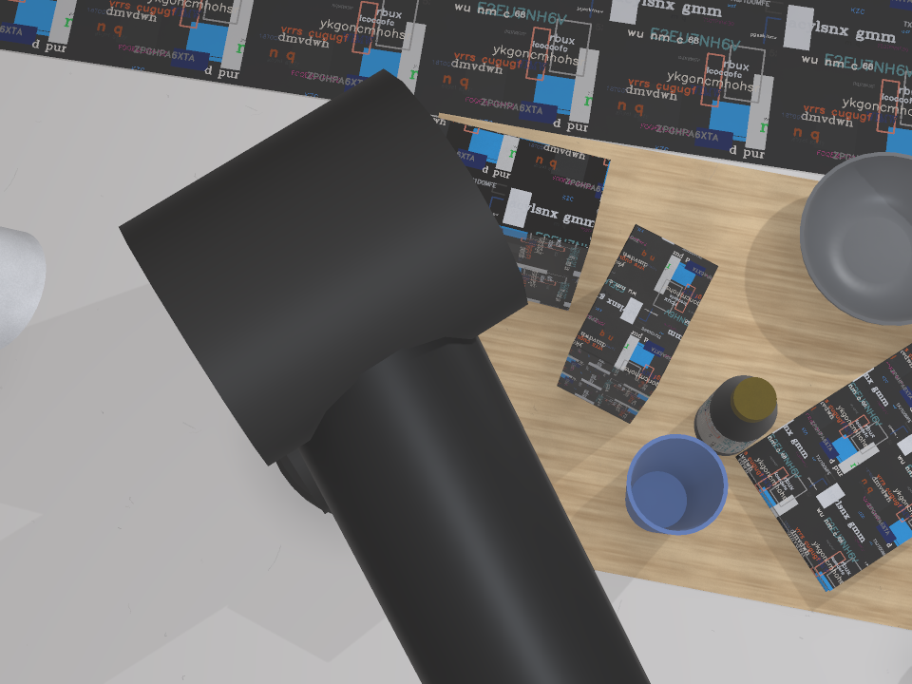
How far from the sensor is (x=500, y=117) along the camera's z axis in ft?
6.980

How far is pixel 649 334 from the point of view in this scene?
3.495 ft

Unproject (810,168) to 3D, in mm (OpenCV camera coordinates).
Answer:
(475, -232, 2114)

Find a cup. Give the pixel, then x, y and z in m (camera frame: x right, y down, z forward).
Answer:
(675, 485), at (0.167, 0.110, 1.202)

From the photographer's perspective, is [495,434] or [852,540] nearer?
[495,434]

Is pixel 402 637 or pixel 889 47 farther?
pixel 889 47

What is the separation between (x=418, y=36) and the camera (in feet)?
7.056

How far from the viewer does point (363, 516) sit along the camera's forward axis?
601 millimetres

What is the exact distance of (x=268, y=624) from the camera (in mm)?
1185

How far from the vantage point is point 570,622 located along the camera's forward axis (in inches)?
24.03

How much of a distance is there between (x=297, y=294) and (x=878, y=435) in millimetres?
749

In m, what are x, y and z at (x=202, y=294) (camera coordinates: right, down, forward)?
(-0.089, -0.017, 0.557)

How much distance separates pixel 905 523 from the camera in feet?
3.894

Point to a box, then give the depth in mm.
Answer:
(636,324), 1067 mm

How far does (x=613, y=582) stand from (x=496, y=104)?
1.067m

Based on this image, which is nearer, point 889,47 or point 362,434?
point 362,434

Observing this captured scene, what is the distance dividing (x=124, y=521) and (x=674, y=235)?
480 millimetres

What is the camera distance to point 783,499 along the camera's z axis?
3.905 ft

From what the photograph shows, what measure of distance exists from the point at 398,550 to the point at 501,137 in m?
0.518
